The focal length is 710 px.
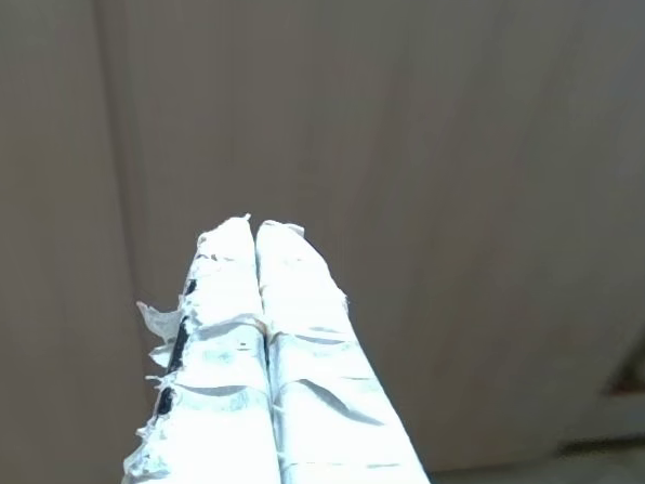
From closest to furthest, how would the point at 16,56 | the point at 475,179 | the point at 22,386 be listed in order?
the point at 16,56 → the point at 475,179 → the point at 22,386

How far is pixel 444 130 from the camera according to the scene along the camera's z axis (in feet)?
1.414

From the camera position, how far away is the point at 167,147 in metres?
0.392

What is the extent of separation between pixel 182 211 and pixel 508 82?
7.81 inches

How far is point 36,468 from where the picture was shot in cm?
61.7

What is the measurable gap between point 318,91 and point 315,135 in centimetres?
3.0

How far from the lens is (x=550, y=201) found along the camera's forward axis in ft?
1.638

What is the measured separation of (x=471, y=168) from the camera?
0.460 m

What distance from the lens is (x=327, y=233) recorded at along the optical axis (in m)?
0.473

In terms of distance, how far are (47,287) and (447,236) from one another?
27.4 centimetres

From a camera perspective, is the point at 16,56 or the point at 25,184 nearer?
the point at 16,56

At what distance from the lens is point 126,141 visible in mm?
381

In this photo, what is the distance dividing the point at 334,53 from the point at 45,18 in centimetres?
14.6

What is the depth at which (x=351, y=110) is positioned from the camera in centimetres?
40.5

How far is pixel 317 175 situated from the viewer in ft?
1.423

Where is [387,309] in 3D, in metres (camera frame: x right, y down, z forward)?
(0.047, 0.052, 0.547)

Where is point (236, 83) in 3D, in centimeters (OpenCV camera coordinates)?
(-4.6, -8.3, 37.3)

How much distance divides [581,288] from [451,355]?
0.369ft

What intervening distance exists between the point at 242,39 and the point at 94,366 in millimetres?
291

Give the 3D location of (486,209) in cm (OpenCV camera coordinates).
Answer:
(10.4, -2.0, 49.0)

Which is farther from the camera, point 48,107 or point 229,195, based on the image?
point 229,195

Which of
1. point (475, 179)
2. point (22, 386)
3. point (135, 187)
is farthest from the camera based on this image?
point (22, 386)

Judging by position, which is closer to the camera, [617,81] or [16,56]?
[16,56]
